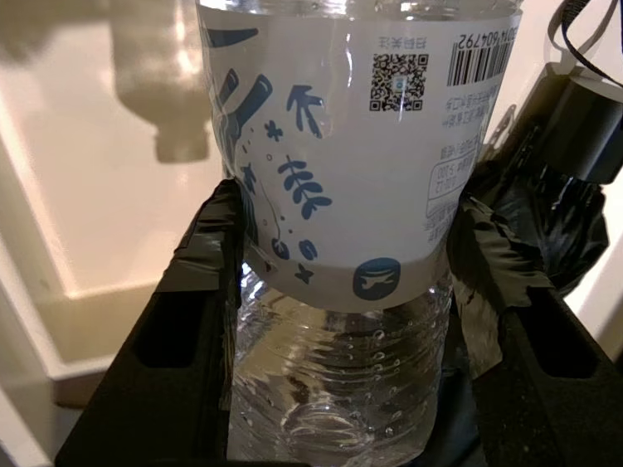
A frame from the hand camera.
(1) Could you estimate how far the spot at 161,393 is from the camera, in inches?
Solution: The camera sees the spot at 161,393 at a depth of 3.0 inches.
(2) The spot at 24,329 or the spot at 152,384: which one is farther away from the camera?
Solution: Between the spot at 24,329 and the spot at 152,384, the greater distance from the camera belongs to the spot at 24,329.
(3) What depth does the camera see the spot at 596,201 at, in inches?
Solution: Measured from the camera, the spot at 596,201 is 10.2 inches away.
(4) I'd like the distance from the camera to the spot at 586,165. Give it in inches.
Solution: The camera sees the spot at 586,165 at a depth of 9.6 inches.
